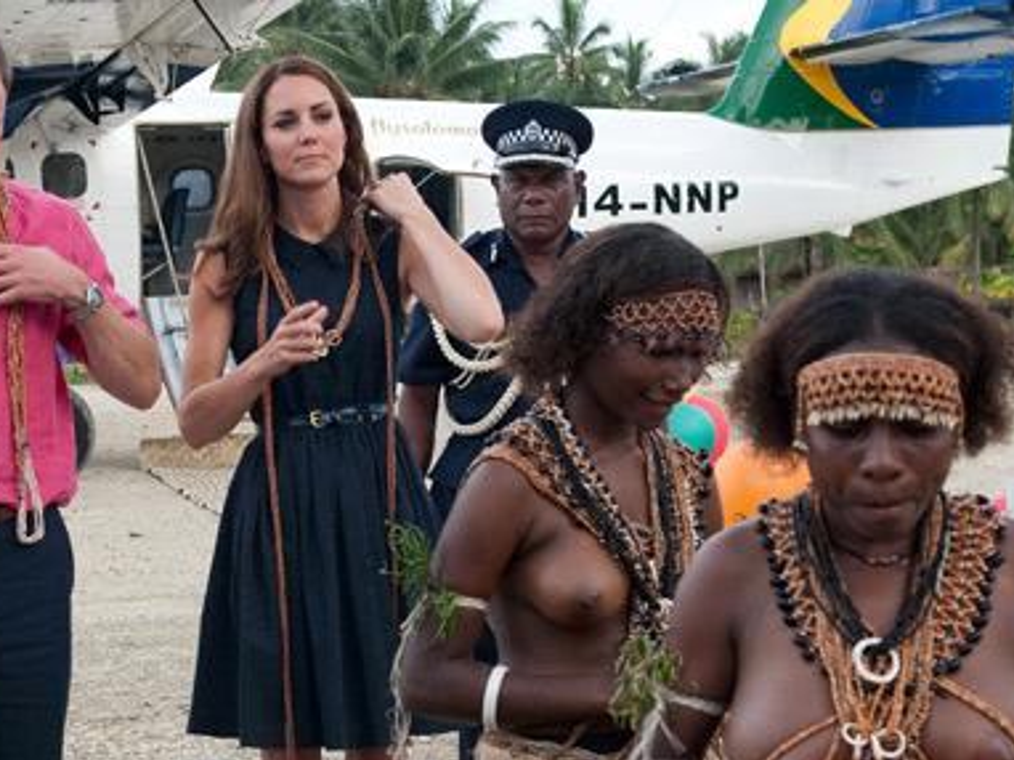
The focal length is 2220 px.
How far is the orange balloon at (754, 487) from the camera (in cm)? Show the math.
Endpoints: (715, 480), (809, 480)
Physical size: about 22.0 cm
Size in the image = 809 - 715 = 94 px
Depth = focal length * physical size / size in the image = 2220 * 22.0 / 94 = 519.6 cm
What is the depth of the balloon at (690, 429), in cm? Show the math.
Endpoints: (666, 421), (714, 445)
Physical size: about 13.6 cm
Size in the image = sqrt((714 - 666)^2 + (445 - 421)^2) = 54 px
Depth = focal length * physical size / size in the image = 2220 * 13.6 / 54 = 559.1 cm
